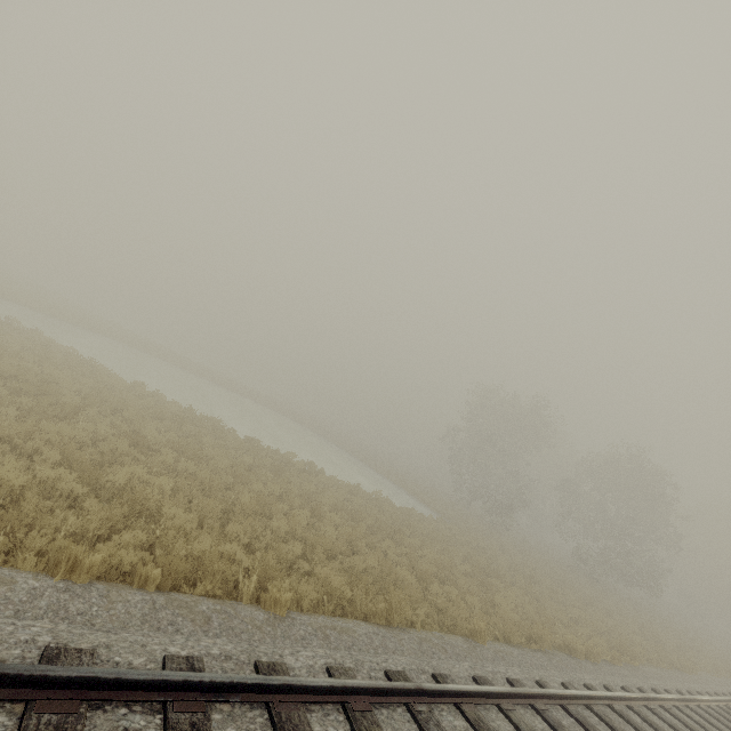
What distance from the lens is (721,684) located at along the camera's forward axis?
1664cm

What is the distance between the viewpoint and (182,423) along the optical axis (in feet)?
49.4

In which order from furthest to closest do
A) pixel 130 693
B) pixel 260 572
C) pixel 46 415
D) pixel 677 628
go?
1. pixel 677 628
2. pixel 46 415
3. pixel 260 572
4. pixel 130 693

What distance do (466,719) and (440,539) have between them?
41.6 feet

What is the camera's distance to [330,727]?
4.09 m

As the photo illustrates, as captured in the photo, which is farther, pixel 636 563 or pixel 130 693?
pixel 636 563

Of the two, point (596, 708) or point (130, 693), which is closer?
point (130, 693)

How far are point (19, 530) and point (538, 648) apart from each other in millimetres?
11899

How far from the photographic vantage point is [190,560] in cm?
621

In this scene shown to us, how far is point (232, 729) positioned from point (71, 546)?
2.97 metres

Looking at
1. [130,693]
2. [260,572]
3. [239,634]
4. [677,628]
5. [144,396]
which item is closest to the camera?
[130,693]

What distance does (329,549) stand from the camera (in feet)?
34.5

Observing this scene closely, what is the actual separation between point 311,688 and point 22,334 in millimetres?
20500

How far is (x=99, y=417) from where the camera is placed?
11250 mm

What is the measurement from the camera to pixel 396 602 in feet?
25.7

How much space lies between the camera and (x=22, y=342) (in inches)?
605

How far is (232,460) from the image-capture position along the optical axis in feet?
44.6

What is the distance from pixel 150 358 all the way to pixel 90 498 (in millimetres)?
34517

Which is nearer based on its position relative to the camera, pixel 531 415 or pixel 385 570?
pixel 385 570

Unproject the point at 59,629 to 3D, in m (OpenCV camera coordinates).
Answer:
(-3.08, 2.66, 3.68)

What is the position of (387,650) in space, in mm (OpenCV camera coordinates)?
(388, 4964, 6367)
